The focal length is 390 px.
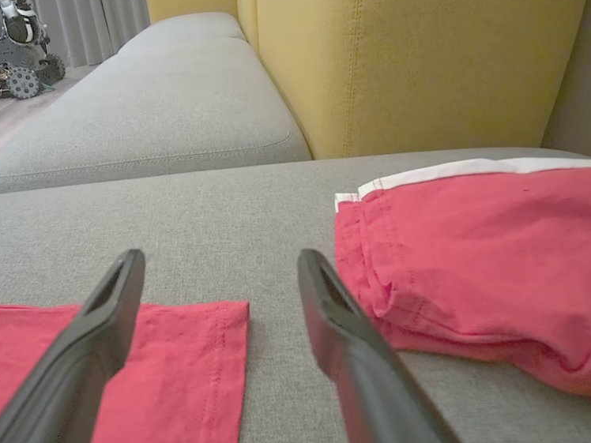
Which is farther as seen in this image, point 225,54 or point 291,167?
point 225,54

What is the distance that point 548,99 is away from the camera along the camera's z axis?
583mm

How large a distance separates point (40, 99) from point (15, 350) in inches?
106.23

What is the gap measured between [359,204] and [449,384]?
0.15 metres

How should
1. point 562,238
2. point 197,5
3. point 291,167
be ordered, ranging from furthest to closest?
point 197,5, point 291,167, point 562,238

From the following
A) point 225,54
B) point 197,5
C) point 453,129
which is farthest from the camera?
point 197,5

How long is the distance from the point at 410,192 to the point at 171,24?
211.0cm

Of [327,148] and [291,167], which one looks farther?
[327,148]

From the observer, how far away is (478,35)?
0.51 metres

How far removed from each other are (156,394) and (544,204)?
240 mm

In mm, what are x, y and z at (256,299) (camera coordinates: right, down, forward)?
(-24, 49, 241)

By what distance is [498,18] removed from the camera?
50.5 centimetres

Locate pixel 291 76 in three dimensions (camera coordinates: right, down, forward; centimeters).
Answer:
(-1.1, -29.0, 79.9)

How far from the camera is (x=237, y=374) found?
195mm

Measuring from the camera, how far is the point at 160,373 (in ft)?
0.62

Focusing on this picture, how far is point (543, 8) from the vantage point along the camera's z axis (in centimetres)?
51.0

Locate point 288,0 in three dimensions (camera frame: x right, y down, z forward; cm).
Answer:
(-1.4, -43.4, 77.9)

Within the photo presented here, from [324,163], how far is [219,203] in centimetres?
14.5

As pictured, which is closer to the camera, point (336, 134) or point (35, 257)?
point (35, 257)

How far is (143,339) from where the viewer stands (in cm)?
20.6

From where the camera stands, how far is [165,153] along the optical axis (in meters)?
0.57

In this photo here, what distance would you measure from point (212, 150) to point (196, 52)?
69.6 centimetres

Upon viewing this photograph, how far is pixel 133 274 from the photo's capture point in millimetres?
93
